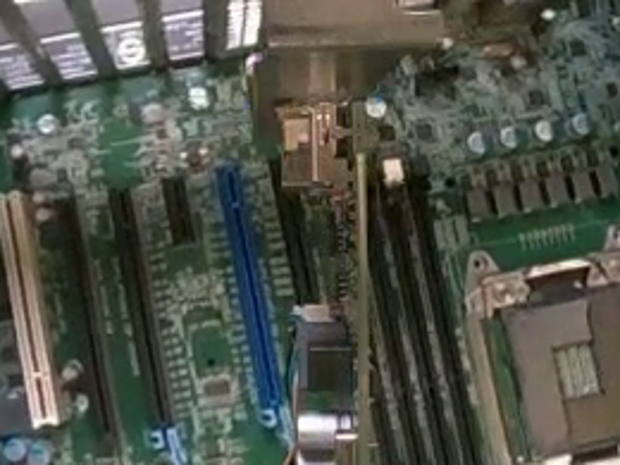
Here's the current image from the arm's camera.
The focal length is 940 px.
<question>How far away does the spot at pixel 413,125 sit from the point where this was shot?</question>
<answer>Close to 36.6 cm.</answer>
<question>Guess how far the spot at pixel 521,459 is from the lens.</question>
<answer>Depth: 35.3 cm.</answer>
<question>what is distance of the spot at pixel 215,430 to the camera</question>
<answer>Its depth is about 34.5 cm.</answer>
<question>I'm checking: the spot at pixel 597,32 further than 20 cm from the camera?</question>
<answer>yep</answer>
